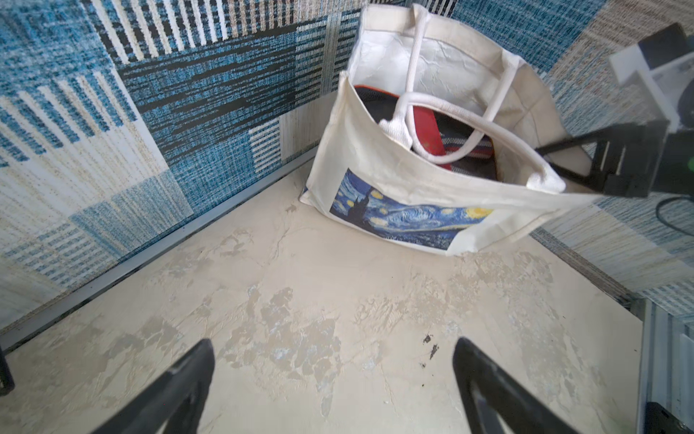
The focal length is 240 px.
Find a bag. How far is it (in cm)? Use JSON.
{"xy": [381, 188], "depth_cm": 33.2}
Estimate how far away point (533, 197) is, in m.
0.266
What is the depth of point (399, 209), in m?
0.349
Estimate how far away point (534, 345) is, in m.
0.425
